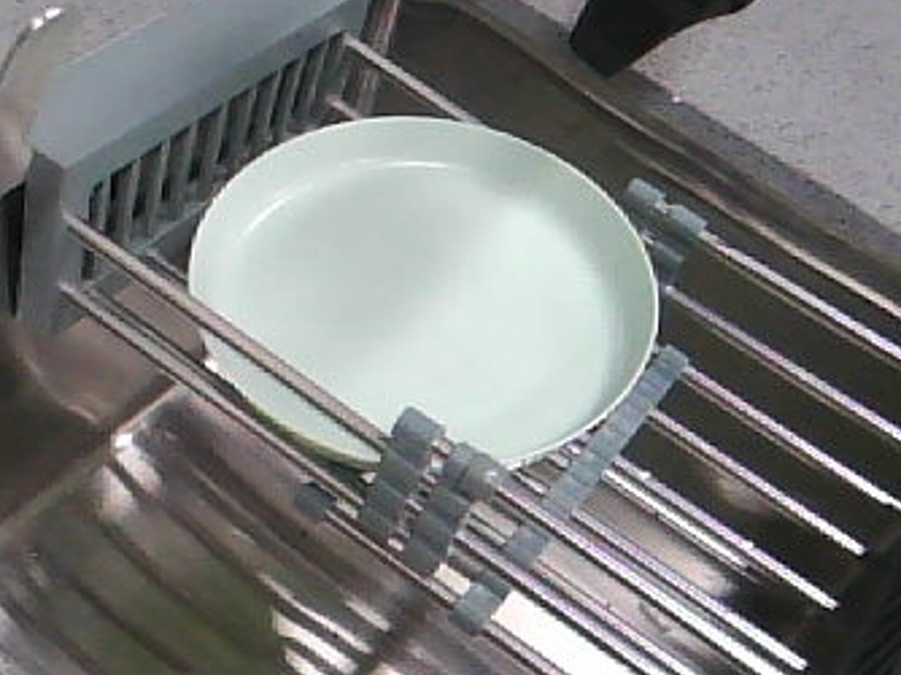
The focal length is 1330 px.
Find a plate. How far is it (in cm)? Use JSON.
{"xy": [432, 265], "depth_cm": 55.5}
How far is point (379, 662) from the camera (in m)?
0.602
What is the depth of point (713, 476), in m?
0.596
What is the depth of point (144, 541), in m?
0.602
